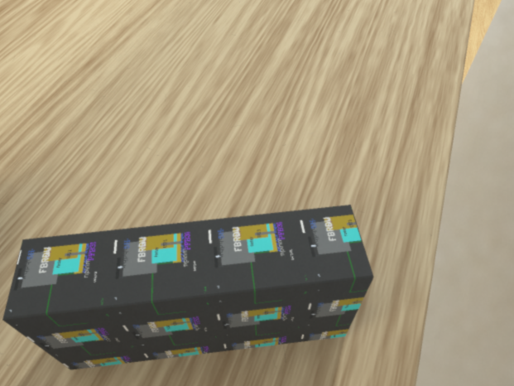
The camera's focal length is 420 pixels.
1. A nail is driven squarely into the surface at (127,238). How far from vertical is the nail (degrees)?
0
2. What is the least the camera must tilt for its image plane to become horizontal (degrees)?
37
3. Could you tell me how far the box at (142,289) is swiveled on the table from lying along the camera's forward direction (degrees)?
84
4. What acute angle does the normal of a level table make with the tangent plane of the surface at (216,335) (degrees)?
0
